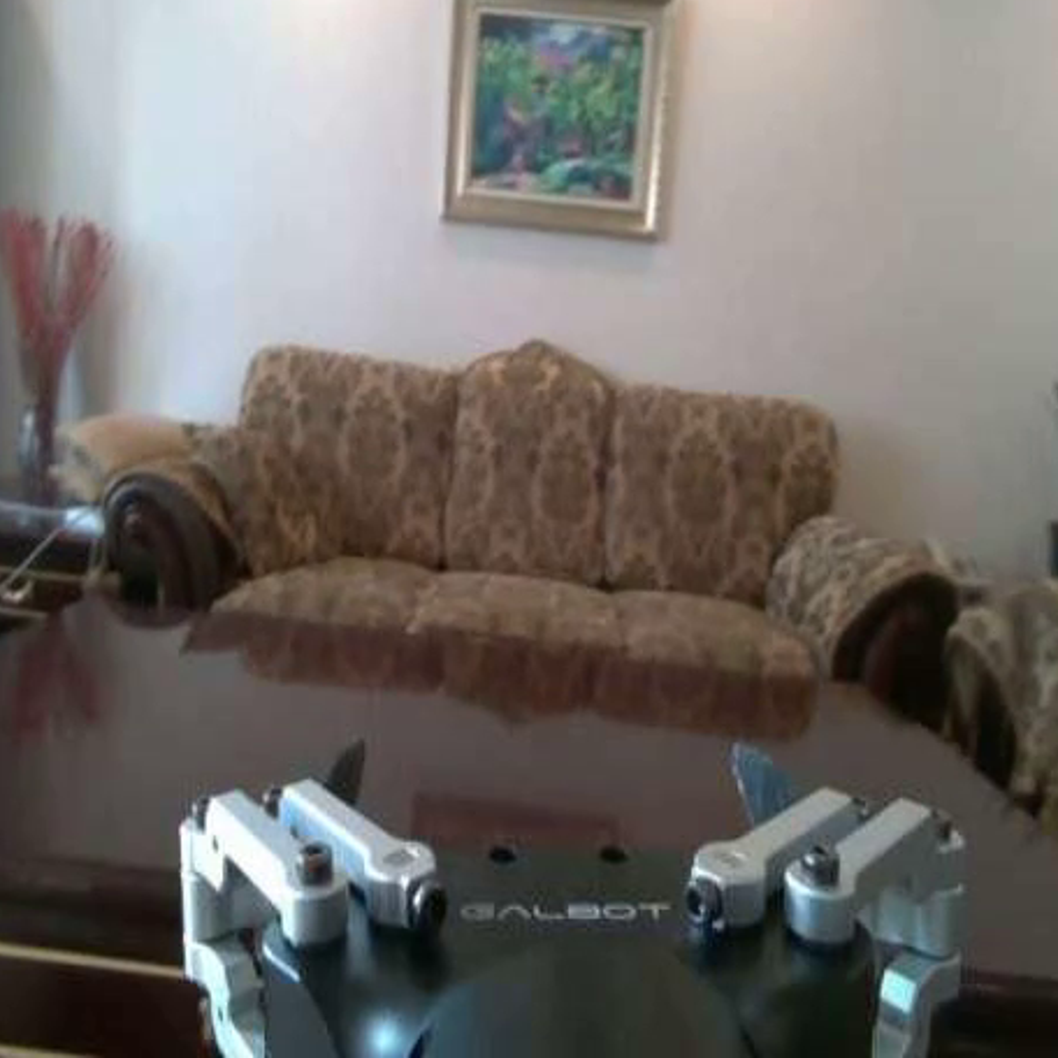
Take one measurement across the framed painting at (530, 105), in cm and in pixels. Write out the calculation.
Real size ≈ 76.2 cm
Edge pixels: (450, 100), (663, 114)
Apparent size = √((663 − 450)² + (114 − 100)²) = 213 px
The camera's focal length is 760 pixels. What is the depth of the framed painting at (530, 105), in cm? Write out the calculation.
Distance from the camera = focal length × real size ÷ apparent size = 760 × 76.2 ÷ 213 = 271.9 cm
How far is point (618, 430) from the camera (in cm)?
251.0
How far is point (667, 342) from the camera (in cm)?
274.7
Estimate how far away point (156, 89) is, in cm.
281.0
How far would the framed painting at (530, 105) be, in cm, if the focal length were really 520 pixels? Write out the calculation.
Distance from the camera = focal length × real size ÷ apparent size = 520 × 76.2 ÷ 213 = 186.0 cm
